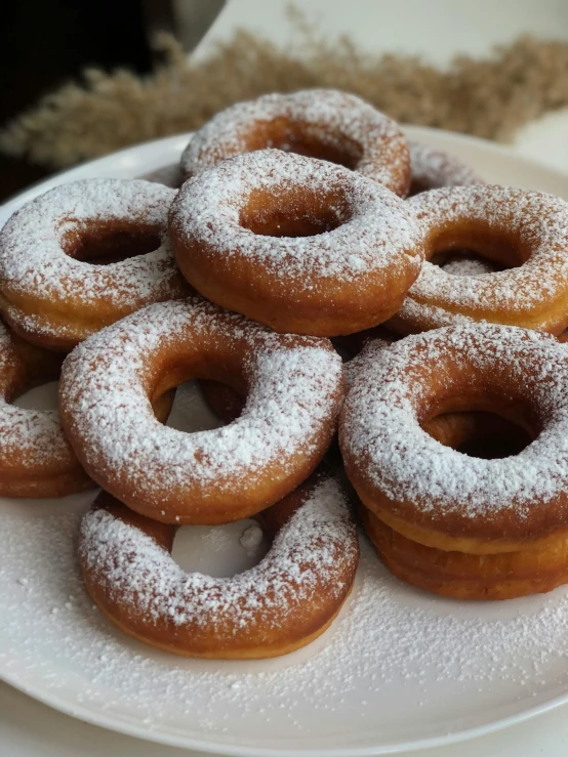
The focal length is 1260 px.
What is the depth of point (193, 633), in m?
0.368
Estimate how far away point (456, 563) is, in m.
0.382
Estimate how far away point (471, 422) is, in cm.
41.9
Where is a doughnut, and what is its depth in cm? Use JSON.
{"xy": [201, 456], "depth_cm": 38.3}
